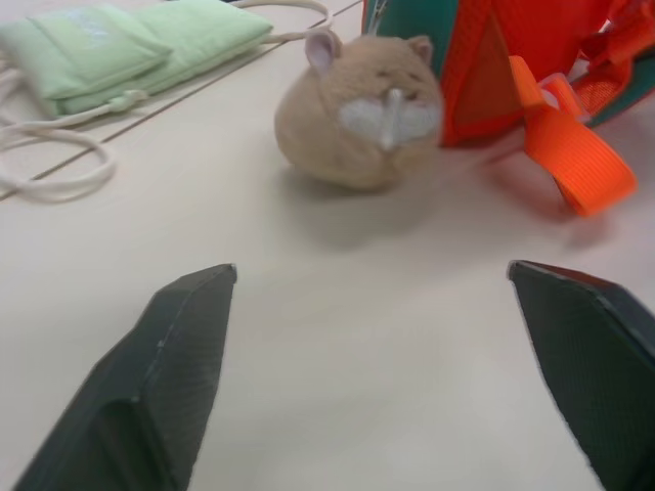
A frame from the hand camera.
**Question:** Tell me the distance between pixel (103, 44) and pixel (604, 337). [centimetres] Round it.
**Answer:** 36 centimetres

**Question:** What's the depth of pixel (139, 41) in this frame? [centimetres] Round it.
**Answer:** 31 centimetres

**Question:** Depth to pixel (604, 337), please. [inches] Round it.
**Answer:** 3 inches

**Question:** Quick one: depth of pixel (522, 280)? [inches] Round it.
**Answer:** 4 inches

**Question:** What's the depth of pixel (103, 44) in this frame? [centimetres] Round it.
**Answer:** 30 centimetres

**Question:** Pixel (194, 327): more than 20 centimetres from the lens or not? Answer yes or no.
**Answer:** no

